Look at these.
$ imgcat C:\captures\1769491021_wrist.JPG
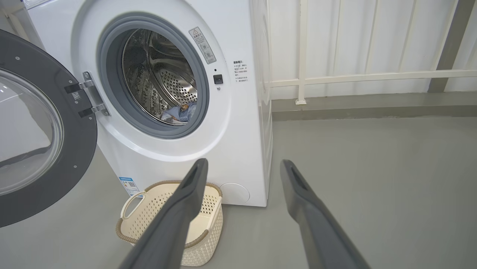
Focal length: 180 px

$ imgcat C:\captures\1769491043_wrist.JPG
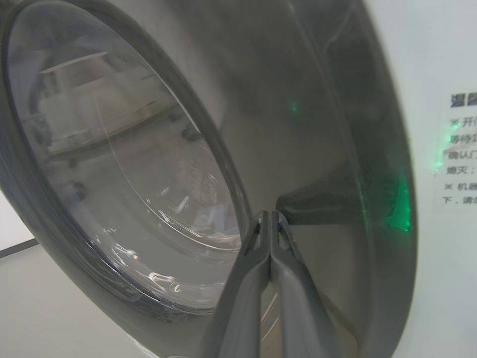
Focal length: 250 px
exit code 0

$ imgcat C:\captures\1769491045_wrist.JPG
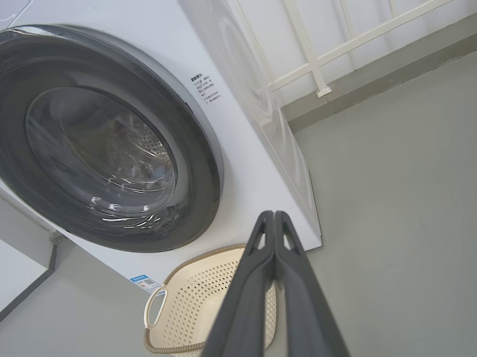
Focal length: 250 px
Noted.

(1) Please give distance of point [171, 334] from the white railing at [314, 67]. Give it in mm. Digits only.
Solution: 1055
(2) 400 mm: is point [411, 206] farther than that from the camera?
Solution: Yep.
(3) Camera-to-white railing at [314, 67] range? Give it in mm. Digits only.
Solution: 1011
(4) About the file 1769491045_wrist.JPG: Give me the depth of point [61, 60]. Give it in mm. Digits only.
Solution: 364
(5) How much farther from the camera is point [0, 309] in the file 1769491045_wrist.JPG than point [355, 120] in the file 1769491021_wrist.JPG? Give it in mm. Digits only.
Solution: 374
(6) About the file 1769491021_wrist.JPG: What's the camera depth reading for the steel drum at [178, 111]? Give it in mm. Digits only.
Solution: 662
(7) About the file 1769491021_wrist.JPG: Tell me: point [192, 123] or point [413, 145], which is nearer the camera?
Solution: point [192, 123]
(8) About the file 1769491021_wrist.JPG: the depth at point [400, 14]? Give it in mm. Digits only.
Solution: 928
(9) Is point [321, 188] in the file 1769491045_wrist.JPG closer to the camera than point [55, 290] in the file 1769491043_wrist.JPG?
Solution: Yep.
